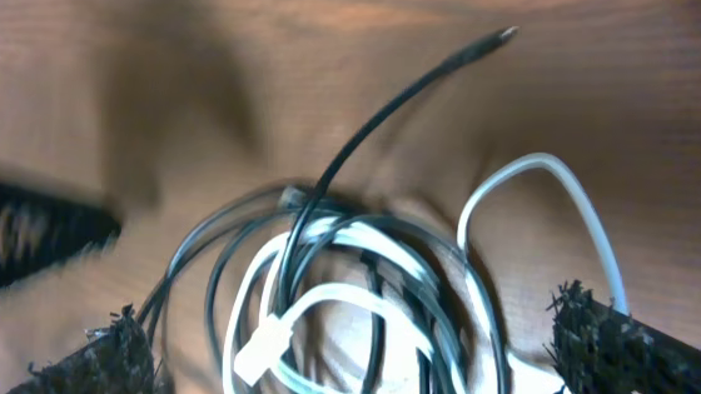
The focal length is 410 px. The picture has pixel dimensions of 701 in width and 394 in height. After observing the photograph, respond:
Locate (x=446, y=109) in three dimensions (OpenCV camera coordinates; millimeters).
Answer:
(43, -39, 184)

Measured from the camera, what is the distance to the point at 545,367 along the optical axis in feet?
0.297

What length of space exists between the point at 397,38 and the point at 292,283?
0.423ft

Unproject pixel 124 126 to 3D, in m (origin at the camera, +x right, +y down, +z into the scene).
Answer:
(-0.157, -0.049, 0.276)

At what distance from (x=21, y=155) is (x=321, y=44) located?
0.290 meters

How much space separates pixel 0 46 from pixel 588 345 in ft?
1.615

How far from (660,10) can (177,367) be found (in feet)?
0.964

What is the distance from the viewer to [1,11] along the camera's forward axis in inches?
14.35

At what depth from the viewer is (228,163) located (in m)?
0.235

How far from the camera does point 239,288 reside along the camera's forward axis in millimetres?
225

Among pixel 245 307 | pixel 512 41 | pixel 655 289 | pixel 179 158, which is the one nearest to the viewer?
pixel 655 289

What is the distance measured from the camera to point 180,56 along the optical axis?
258mm

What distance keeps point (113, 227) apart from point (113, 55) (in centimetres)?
18.8

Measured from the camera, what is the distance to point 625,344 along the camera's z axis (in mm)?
73

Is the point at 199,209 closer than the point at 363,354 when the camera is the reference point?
No

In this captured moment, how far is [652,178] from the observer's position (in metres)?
0.151

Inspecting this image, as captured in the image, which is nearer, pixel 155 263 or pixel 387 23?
pixel 387 23

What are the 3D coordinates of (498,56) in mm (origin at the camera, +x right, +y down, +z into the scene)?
(64, -60, 177)

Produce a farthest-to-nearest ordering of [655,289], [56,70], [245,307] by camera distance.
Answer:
[56,70], [245,307], [655,289]

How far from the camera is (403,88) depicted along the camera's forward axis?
193 millimetres

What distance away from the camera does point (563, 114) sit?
0.165m

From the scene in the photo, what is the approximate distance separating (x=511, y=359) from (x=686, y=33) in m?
0.139

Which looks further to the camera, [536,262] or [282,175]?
[282,175]
